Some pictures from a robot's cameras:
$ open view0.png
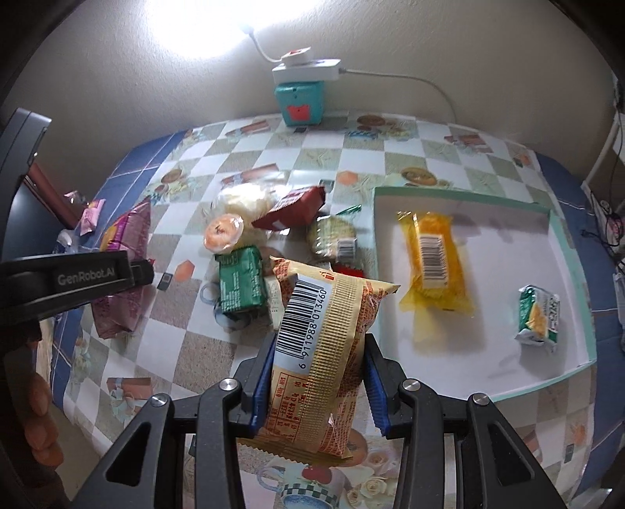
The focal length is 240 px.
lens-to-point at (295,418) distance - 8.0 cm
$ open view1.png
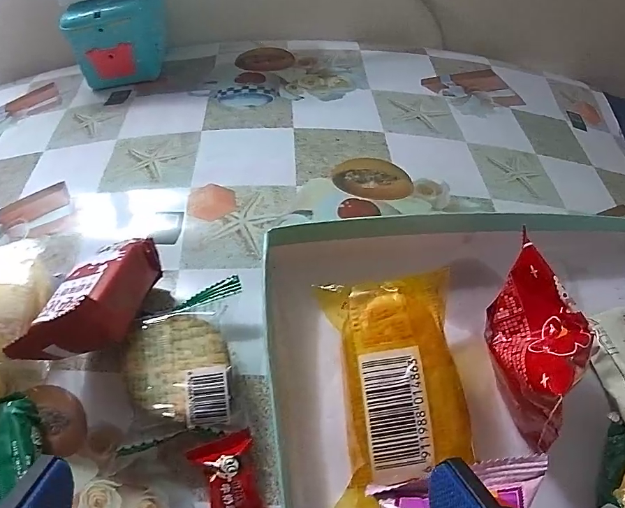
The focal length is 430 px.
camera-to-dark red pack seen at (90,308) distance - 15.4 cm
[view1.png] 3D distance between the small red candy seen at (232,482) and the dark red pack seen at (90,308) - 9.2 cm
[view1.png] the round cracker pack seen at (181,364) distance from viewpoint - 17.6 cm
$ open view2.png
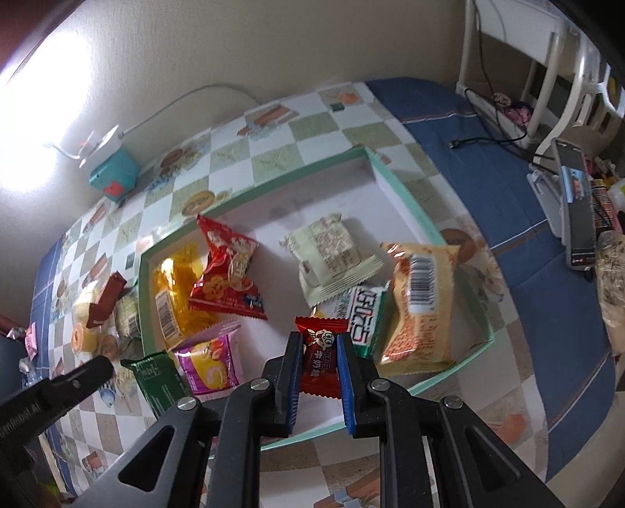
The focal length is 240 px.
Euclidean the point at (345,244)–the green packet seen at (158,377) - 19.9 cm
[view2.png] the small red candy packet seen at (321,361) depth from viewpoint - 11.4 cm
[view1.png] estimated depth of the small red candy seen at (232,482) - 15.4 cm
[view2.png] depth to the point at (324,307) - 17.6 cm
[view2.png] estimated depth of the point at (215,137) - 33.8 cm
